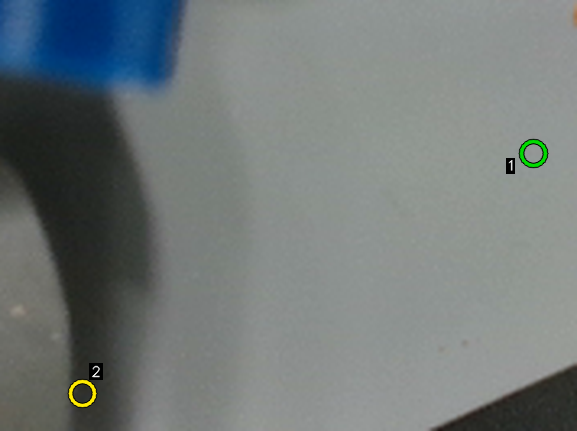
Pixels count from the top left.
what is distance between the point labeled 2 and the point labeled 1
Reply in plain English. Approximately 2.1 inches.
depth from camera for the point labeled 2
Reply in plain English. Estimated at 4.3 inches.
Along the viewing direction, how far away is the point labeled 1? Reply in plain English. I'd say 3.7 inches.
